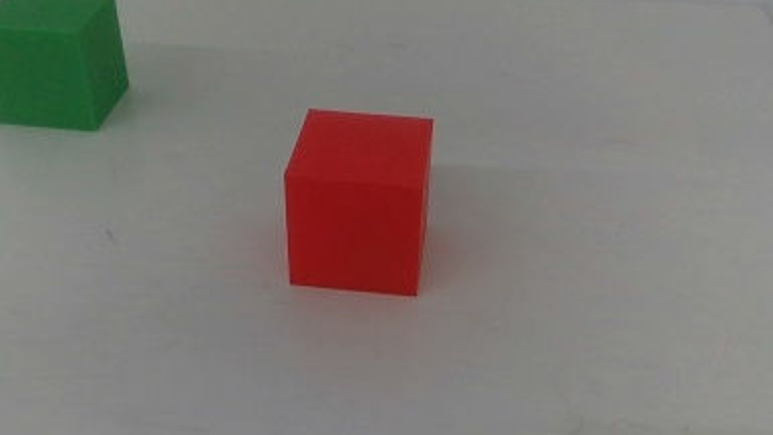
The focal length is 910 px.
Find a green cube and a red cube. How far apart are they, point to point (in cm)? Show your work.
Green cube: pixel (51, 55), depth ≈ 42.5 cm
Red cube: pixel (359, 202), depth ≈ 32.9 cm
Gap across the image ≈ 16.2 cm
Depth gap = 42.5 − 32.9 = 9.6 cm
Distance = √(gap across the image² + depth gap²) = √(16.2² + 9.6²) = 18.8 cm
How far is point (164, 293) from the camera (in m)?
0.357
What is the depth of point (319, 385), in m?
0.321
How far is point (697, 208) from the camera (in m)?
0.419
